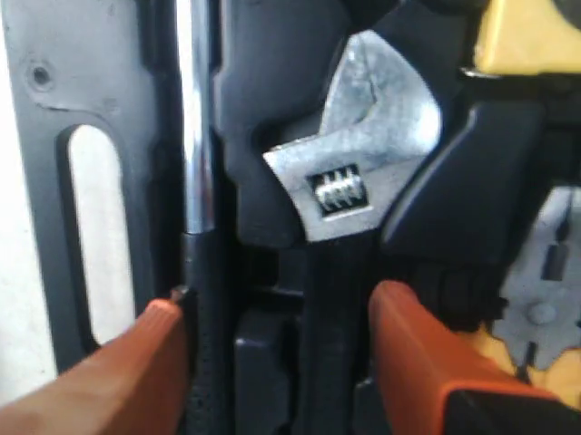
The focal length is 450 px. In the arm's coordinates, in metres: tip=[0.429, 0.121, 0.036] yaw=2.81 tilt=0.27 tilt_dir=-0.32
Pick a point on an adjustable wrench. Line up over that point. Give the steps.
Adjustable wrench: pixel (354, 181)
Going straight down, the gripper lands at: (308, 270)
Error right in the picture ≈ 0.013 m
Error up in the picture ≈ 0.032 m
Picture right, in the arm's axes = (cos(yaw), sin(yaw)) = (cos(2.81), sin(2.81)) = (-0.946, 0.326)
Picture up, in the arm's axes = (-sin(yaw), cos(yaw)) = (-0.326, -0.946)
Move = error right · picture right + error up · picture up = 0.013 · (-0.946, 0.326) + 0.032 · (-0.326, -0.946) = (-0.023, -0.026) m
Goal = tip + move = (0.429, 0.121) + (-0.023, -0.026) = (0.406, 0.095) m
Distance to move = √((-0.023)² + (-0.026)²) = 0.035 m
Already lined up (within 0.02 m)? 0.035 ≥ 0.02, so no
